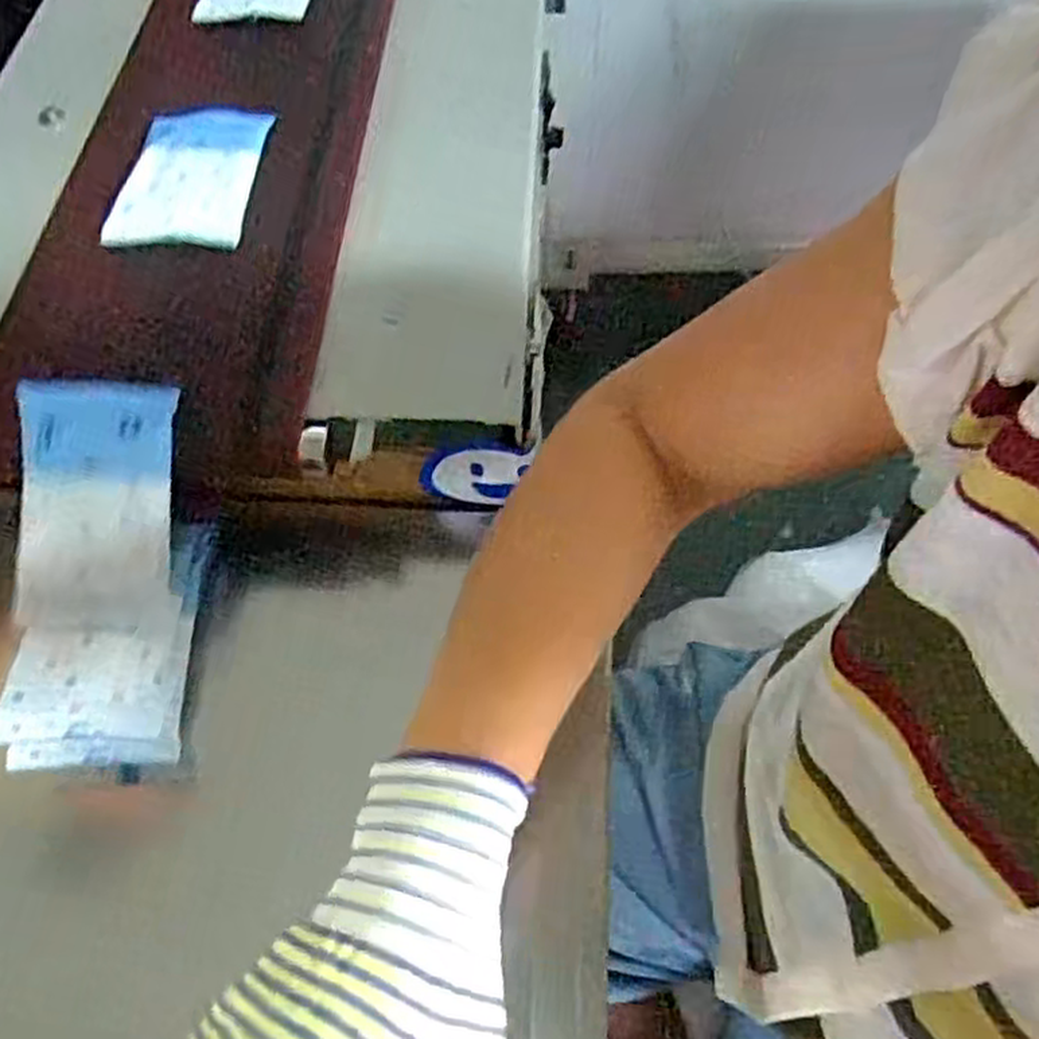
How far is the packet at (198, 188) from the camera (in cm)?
59.7
